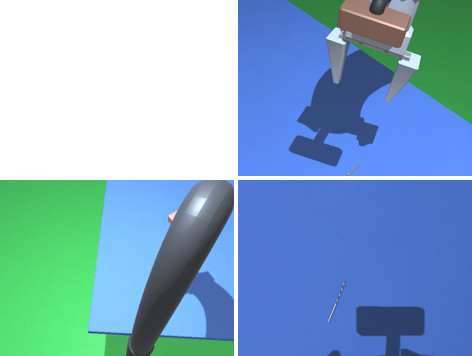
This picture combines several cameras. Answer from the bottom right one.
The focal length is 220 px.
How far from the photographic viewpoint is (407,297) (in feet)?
1.015

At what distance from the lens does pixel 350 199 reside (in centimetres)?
31.2

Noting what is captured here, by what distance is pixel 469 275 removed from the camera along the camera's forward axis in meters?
0.328

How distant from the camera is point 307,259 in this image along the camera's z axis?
294 millimetres

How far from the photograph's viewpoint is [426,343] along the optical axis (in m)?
0.306

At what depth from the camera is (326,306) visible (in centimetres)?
29.1

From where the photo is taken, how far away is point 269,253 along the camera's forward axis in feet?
0.943
